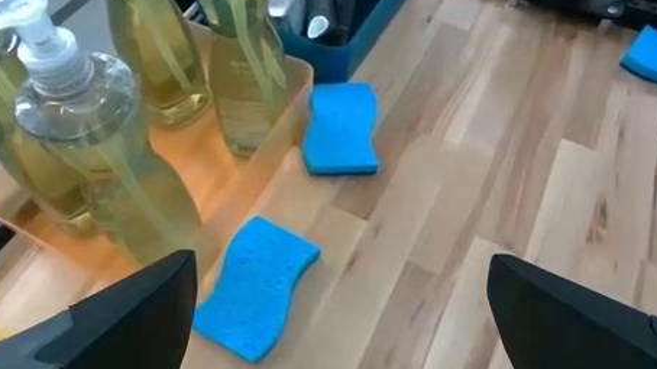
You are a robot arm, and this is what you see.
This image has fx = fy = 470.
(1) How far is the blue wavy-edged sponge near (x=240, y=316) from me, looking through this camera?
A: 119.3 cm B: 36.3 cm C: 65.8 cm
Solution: B: 36.3 cm
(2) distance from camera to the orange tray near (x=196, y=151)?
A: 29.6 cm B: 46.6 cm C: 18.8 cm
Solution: B: 46.6 cm
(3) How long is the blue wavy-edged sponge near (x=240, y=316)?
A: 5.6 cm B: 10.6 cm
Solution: B: 10.6 cm
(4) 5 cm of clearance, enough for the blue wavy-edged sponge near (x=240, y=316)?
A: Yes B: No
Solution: B: No
